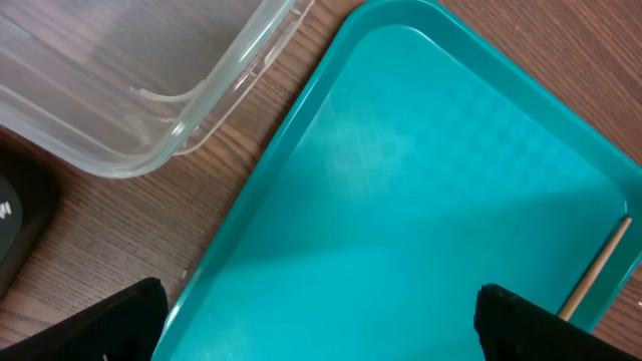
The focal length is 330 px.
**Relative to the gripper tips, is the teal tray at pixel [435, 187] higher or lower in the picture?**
The teal tray at pixel [435, 187] is higher in the picture.

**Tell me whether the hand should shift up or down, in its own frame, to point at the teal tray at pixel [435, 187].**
Move the gripper down.

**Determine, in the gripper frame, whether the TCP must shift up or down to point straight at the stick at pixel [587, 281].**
The gripper should go down.

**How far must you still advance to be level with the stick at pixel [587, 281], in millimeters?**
Close to 136 mm.

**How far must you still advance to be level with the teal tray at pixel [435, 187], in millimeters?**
Close to 141 mm.

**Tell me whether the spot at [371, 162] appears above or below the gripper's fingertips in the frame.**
The spot at [371, 162] appears above the gripper's fingertips in the frame.

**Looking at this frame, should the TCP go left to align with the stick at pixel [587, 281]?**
nope

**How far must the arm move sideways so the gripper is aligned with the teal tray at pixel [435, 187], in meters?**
Maybe 0.083 m right.

